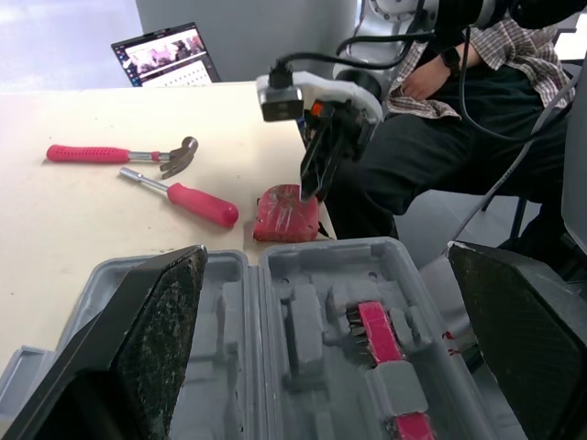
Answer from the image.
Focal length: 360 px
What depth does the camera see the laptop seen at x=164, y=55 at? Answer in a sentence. The camera is 0.930 m from the laptop seen at x=164, y=55.
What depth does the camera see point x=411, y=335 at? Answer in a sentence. The camera is 0.225 m from point x=411, y=335.
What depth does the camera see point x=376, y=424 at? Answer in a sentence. The camera is 0.190 m from point x=376, y=424.
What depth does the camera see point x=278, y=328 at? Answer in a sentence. The camera is 0.233 m from point x=278, y=328.
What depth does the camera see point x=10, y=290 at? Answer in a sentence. The camera is 0.275 m from point x=10, y=290.
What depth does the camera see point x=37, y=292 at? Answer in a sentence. The camera is 0.273 m from point x=37, y=292.
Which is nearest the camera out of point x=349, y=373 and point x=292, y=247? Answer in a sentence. That would be point x=349, y=373.
